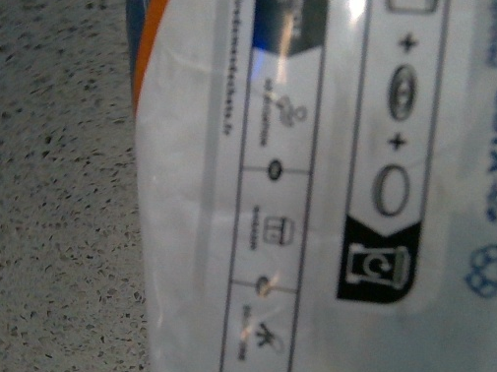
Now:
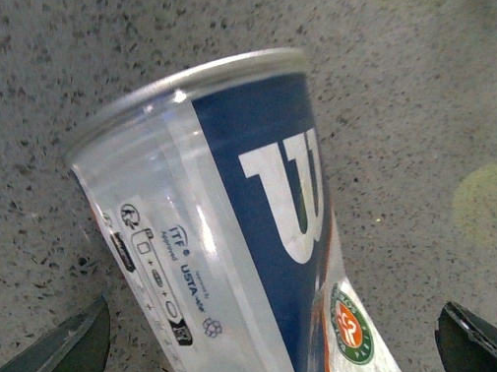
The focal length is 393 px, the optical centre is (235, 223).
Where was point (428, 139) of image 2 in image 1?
hidden
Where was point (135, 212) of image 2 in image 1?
moved
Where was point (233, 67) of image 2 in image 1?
moved
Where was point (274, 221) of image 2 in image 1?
moved
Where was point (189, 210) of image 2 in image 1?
moved
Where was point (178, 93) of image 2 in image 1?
moved
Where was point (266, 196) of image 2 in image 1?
moved
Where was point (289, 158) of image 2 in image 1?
moved
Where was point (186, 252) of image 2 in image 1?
moved
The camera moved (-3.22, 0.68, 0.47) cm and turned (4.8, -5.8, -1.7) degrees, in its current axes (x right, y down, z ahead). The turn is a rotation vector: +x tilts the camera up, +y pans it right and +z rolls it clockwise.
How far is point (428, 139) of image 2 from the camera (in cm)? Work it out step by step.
In image 1: hidden, so can't triangulate
Depth: about 22.2 cm
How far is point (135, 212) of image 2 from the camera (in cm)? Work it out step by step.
In image 1: it moved, so can't triangulate
Depth: about 8.1 cm
